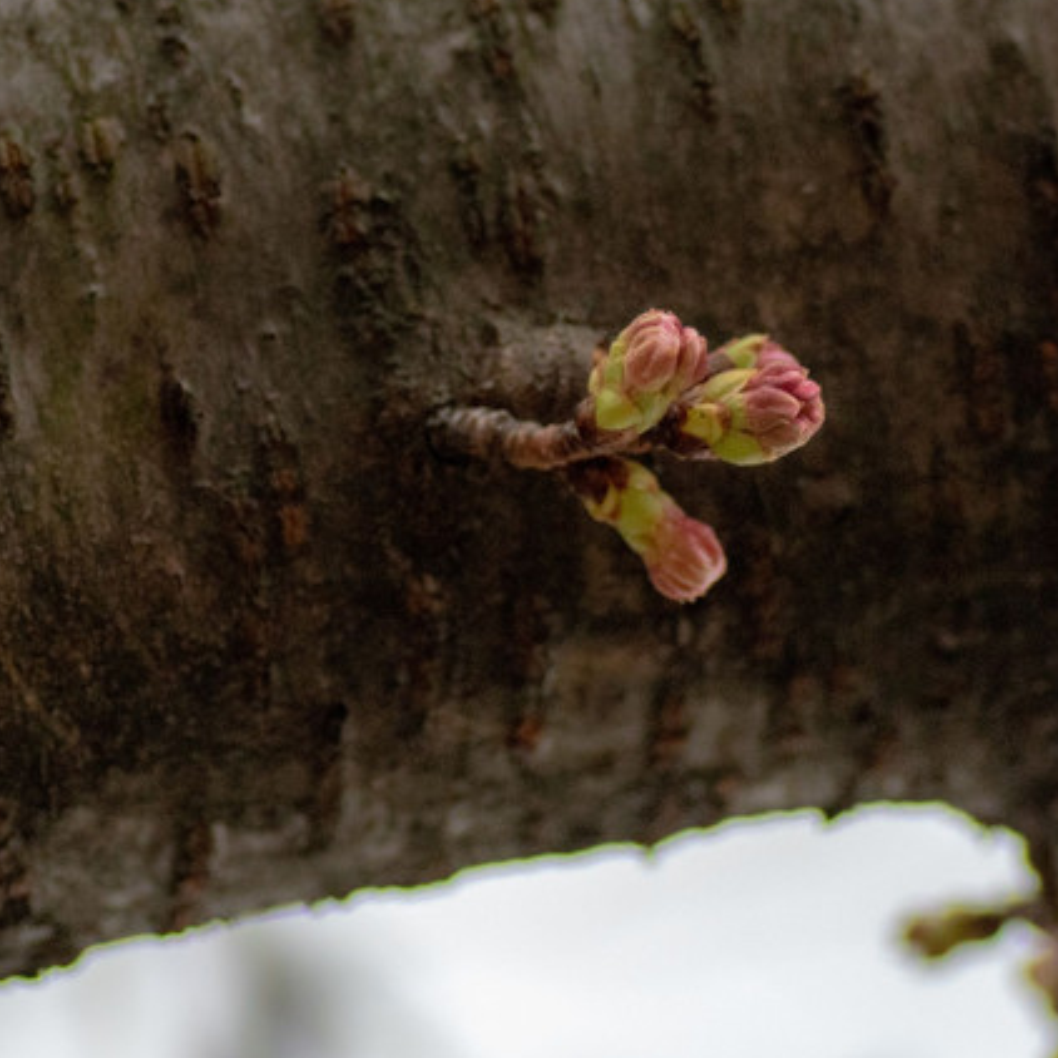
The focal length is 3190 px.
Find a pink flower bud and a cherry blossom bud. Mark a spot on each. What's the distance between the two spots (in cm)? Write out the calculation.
Pink flower bud: at (653, 527), depth ~ 23.5 cm
Cherry blossom bud: at (755, 409), depth ~ 22.5 cm
Gap across the image ~ 1.2 cm
Depth gap = 23.5 - 22.5 = 1.0 cm
Total distance = sqrt(gap across the image**2 + depth gap**2) = sqrt(1.2**2 + 1.0**2) = 1.6 cm
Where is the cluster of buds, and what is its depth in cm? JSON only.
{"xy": [658, 417], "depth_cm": 22.7}
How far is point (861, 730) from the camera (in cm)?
27.0
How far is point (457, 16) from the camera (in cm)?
25.5
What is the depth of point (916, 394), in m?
0.258
